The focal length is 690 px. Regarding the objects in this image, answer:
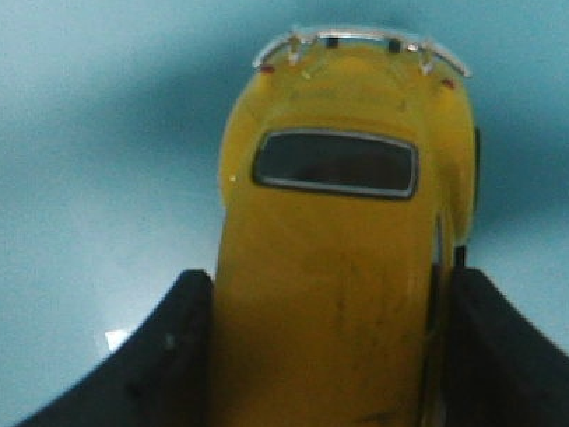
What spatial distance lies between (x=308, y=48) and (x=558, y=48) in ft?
0.218

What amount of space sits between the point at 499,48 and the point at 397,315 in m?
0.085

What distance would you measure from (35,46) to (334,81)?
0.081 metres

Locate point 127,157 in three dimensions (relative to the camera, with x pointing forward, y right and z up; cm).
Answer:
(16.4, -3.7, 1.3)

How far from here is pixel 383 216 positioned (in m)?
0.100

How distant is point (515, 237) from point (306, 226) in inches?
3.21

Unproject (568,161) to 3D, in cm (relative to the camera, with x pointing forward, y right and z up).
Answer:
(15.9, 6.7, 1.2)

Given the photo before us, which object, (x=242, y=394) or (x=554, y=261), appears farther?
(x=554, y=261)

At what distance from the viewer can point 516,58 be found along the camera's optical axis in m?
0.155

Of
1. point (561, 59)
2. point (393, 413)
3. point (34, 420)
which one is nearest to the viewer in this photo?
point (34, 420)

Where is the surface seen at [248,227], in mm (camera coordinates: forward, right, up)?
(103, -5, -2)

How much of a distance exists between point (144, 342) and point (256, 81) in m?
0.054

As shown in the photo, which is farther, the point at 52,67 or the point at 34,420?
the point at 52,67

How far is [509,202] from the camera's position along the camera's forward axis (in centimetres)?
16.2

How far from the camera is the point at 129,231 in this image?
0.168 meters

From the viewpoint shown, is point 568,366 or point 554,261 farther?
point 554,261

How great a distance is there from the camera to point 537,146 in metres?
0.159

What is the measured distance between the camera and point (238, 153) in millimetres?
120

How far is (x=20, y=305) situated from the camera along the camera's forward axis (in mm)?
172

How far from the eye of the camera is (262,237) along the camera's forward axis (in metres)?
0.102

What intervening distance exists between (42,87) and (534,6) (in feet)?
0.377

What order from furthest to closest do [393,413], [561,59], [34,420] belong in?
1. [561,59]
2. [393,413]
3. [34,420]

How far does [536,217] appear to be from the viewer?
16.2 cm
